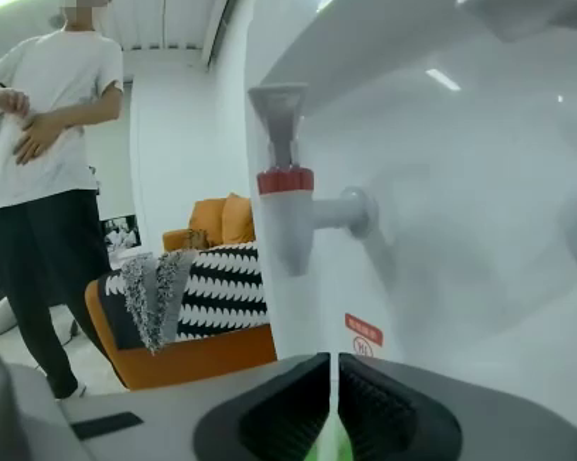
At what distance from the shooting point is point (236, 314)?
0.488 meters

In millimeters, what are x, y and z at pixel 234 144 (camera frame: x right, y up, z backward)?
(-469, 714, -1777)

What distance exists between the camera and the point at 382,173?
9.2 centimetres

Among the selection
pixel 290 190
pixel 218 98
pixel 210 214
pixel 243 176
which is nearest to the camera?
pixel 290 190

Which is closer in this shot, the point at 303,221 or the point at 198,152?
the point at 303,221

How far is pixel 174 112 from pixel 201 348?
9.582ft

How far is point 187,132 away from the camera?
2.546 meters

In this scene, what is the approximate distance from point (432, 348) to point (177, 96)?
3.322 metres

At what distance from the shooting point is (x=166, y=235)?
1914 mm

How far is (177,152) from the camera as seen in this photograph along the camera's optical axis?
8.325 ft

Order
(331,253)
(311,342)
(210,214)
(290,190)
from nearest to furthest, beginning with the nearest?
1. (290,190)
2. (331,253)
3. (311,342)
4. (210,214)

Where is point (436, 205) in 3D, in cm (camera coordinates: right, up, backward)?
(5.8, 1.1, -7.2)

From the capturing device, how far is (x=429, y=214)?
0.084 meters

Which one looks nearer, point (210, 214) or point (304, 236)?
point (304, 236)

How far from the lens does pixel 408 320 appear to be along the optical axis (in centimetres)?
8.7

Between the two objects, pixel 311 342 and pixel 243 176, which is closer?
pixel 311 342

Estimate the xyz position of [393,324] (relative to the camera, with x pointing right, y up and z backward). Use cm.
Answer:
(5.3, -4.9, -9.4)

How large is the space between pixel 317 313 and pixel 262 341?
1.527 feet

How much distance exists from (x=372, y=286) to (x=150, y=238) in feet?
9.912

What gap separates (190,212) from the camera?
2.649 metres

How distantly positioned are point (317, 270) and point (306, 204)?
0.075m

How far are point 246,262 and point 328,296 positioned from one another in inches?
15.98

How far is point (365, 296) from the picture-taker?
4.38 inches
